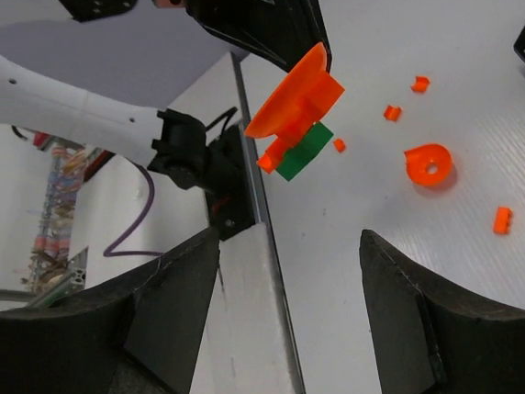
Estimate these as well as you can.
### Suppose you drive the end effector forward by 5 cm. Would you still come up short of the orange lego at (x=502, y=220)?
yes

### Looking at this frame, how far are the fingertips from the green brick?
~4.6 cm

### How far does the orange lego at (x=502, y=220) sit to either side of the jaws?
right by 18.8 cm

